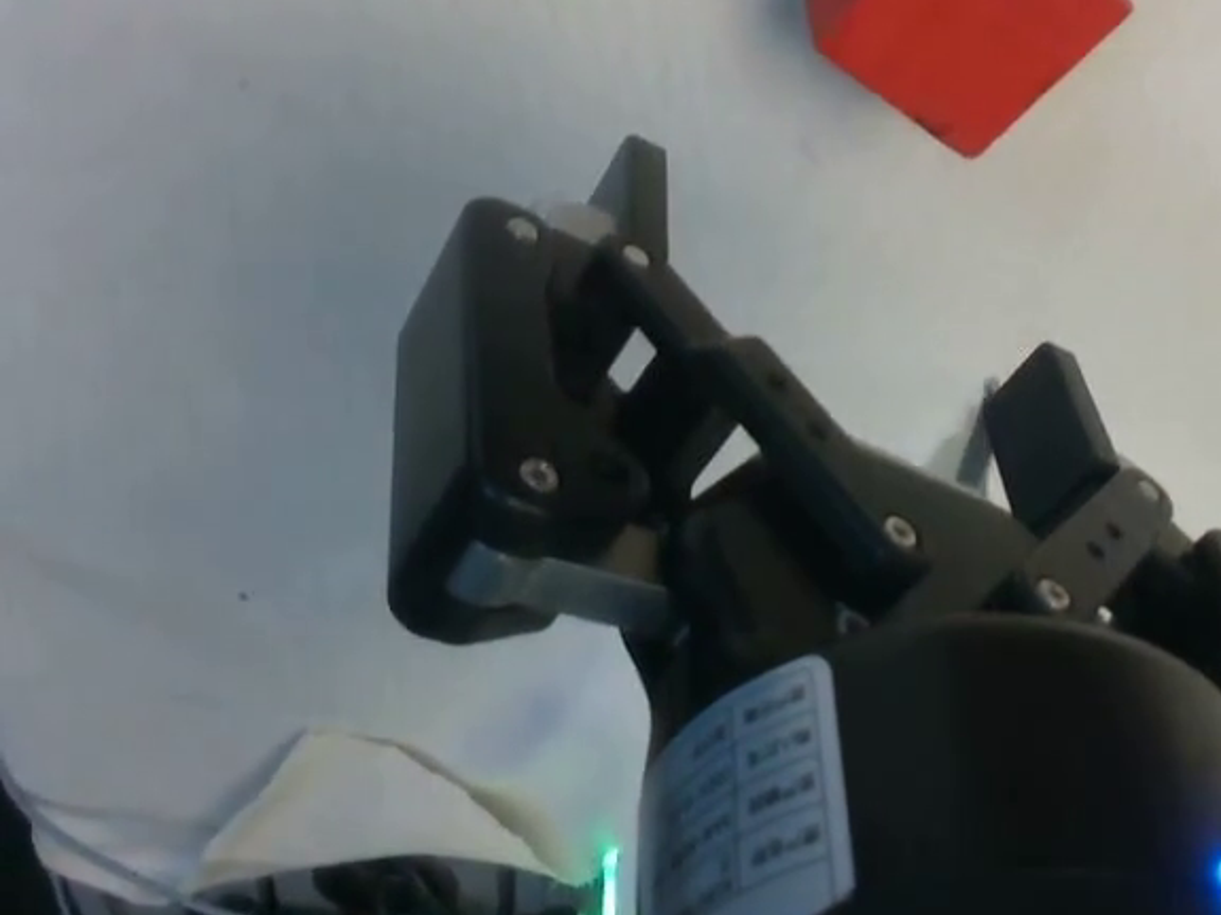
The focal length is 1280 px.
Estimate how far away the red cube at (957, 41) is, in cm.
27.0
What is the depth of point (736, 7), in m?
0.328
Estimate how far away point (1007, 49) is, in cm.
28.0
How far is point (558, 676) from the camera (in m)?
0.521
